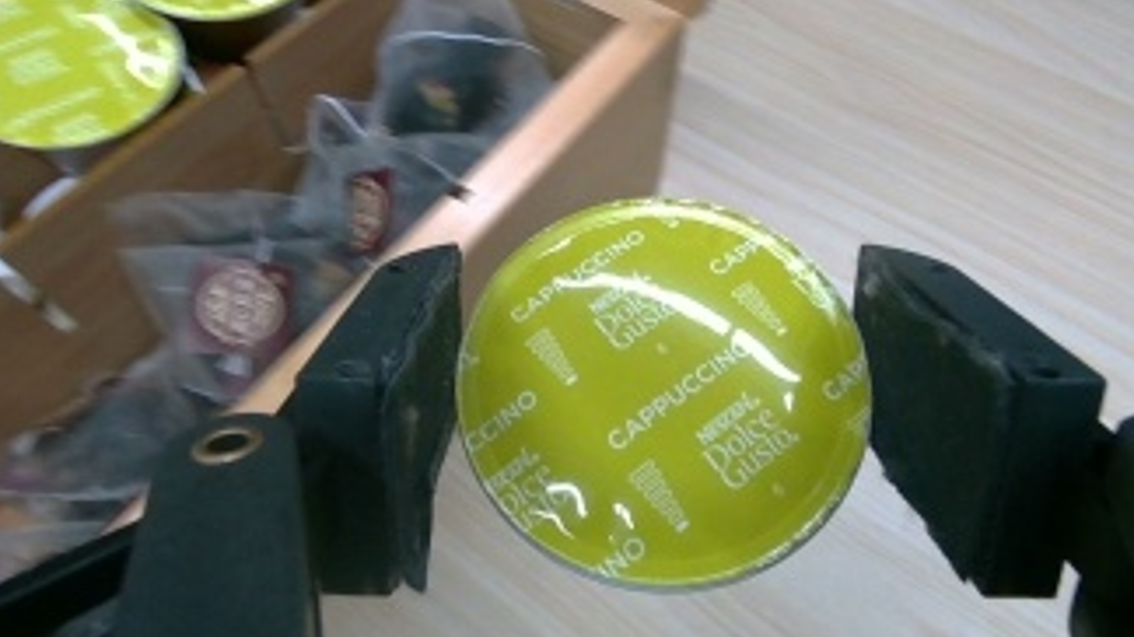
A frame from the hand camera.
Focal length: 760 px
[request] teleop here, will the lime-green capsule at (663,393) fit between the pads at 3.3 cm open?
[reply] no
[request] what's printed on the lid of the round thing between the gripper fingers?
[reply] it has repeated white text saying cappuccino and nescafé dolce gusto, plus small pale icons.
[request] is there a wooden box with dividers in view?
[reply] yes, there is
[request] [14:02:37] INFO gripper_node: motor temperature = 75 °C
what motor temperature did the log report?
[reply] the log reported a motor temperature of 75 °C.
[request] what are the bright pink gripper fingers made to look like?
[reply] they're not pink, they're black
